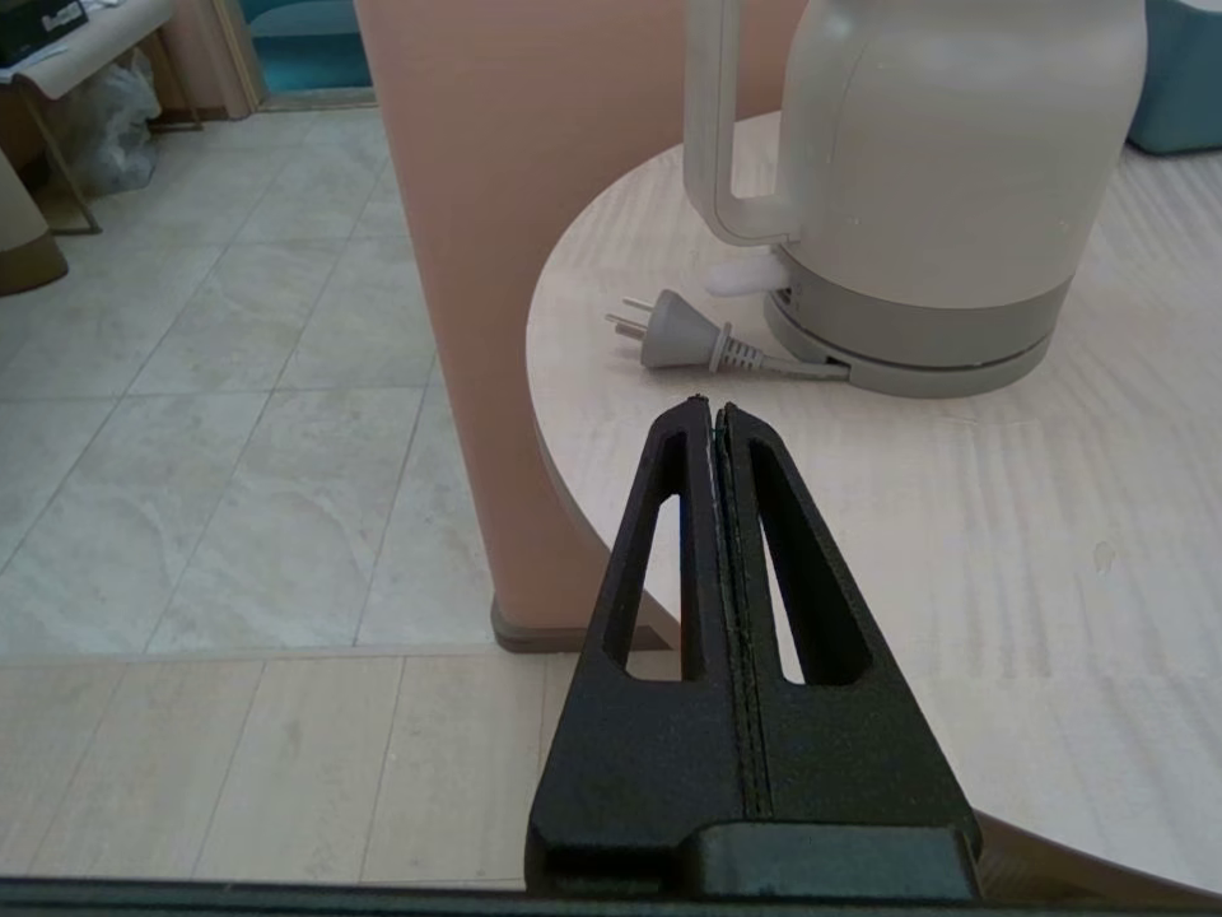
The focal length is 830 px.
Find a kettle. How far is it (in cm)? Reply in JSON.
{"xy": [962, 99], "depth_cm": 30.7}
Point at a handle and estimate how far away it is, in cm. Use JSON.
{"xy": [747, 220], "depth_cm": 36.6}
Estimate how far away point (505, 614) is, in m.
1.19
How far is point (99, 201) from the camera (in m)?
2.24
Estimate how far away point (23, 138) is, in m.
2.00
